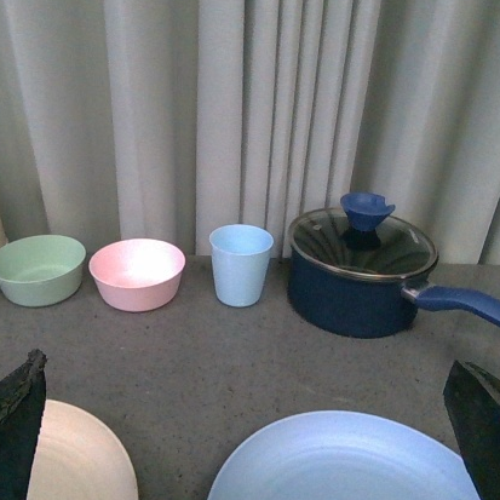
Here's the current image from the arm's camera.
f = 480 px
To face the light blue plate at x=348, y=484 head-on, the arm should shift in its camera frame down.
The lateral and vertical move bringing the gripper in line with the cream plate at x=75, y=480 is eleven centimetres to the left and twenty-six centimetres down.
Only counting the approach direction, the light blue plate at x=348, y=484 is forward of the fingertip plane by sixteen centimetres.
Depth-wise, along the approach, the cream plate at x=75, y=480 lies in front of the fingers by sixteen centimetres.
